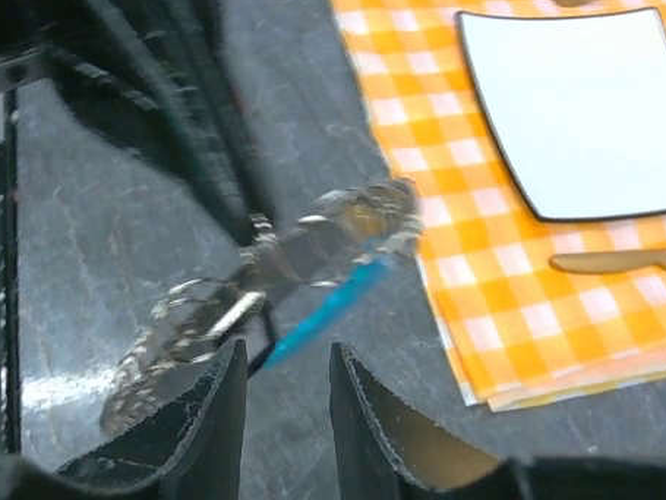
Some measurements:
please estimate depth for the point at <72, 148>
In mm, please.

423 millimetres.

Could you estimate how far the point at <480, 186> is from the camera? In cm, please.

47.1 centimetres.

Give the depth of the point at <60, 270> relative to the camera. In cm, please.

38.0 centimetres.

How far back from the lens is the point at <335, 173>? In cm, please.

45.8 centimetres.

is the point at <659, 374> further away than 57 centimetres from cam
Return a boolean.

False

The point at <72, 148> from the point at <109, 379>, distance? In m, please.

0.181 metres.

